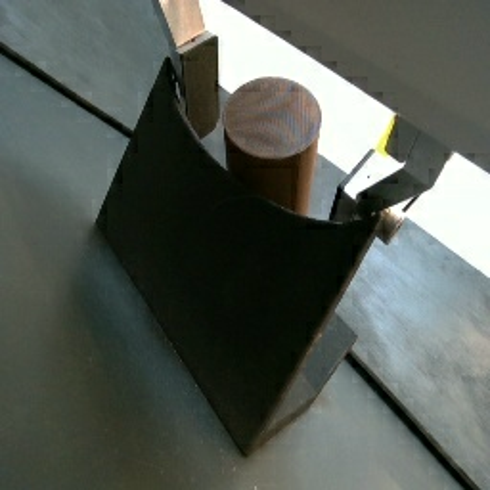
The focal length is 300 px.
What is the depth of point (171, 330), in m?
0.13
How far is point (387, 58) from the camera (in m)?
0.06
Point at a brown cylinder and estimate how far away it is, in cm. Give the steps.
Pixel: (270, 125)
Opposite edges: (225, 135), (316, 150)
Size in pixels = √((316 - 225)² + (150 - 135)²) = 92 px
True size ≈ 3.6 cm
Distance = focal length × true size / size in pixels = 300 × 3.6 / 92 = 11.7 cm
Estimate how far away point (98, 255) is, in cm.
13.8
